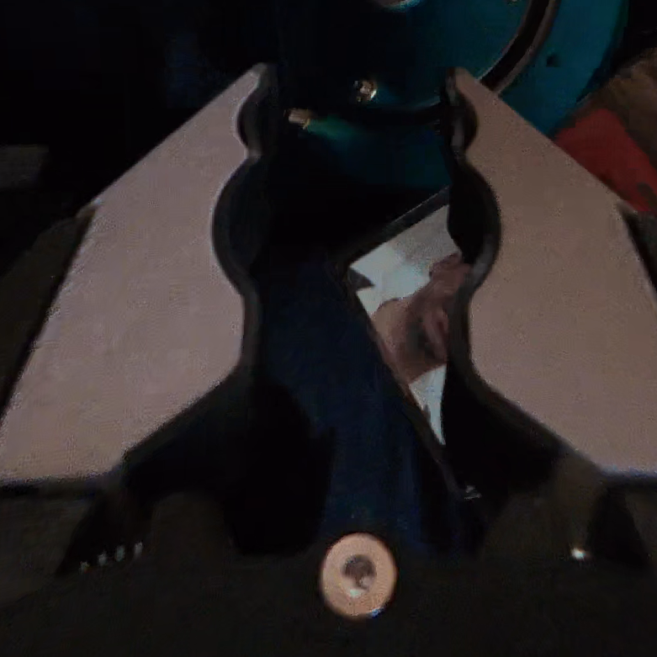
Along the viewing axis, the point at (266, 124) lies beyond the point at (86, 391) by 4.1 centimeters.
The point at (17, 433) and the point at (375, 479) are 12.5 centimeters apart.
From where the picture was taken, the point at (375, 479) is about 18.7 centimeters away.
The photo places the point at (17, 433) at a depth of 7.3 centimeters.
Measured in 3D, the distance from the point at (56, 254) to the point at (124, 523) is 3.6 centimeters.
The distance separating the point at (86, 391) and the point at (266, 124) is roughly 6.0 centimeters.
